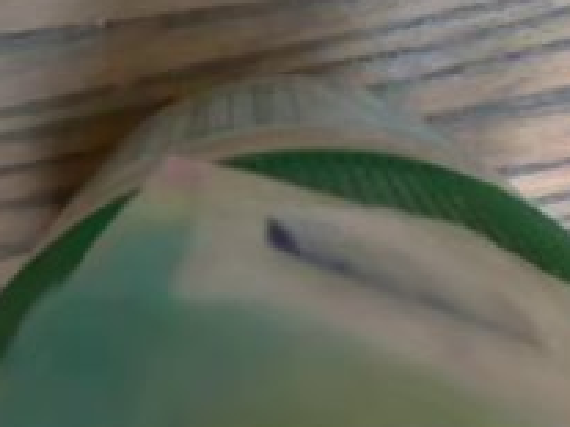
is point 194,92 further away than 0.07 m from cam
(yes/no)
yes
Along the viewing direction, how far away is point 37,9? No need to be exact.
about 0.13 m
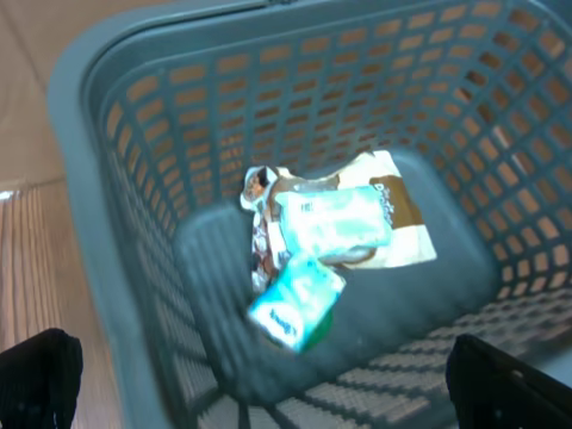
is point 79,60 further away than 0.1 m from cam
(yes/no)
yes
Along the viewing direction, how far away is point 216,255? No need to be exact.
about 0.44 m
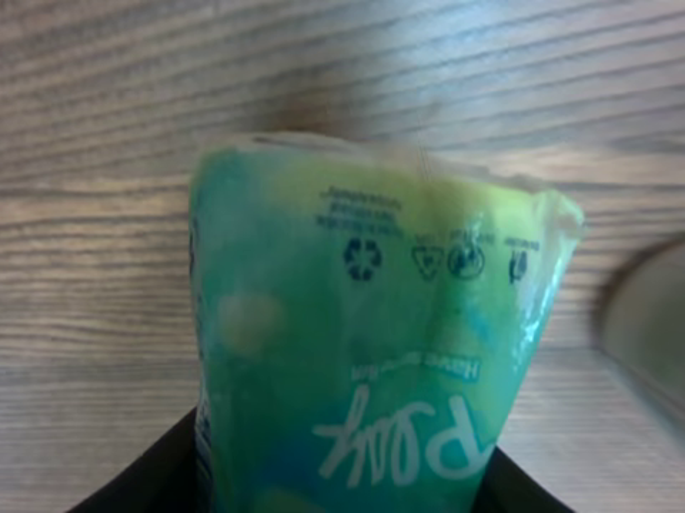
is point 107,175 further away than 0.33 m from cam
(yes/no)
no
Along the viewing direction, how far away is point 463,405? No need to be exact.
about 0.06 m
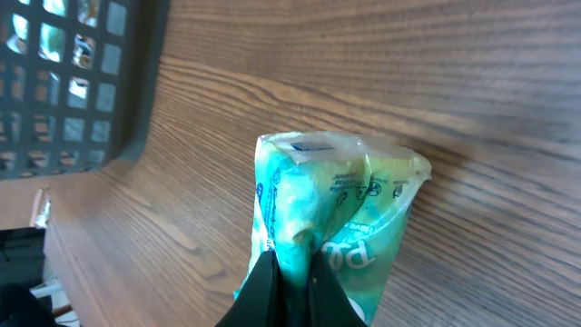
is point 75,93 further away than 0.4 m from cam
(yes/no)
no
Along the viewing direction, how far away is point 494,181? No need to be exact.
about 0.14 m
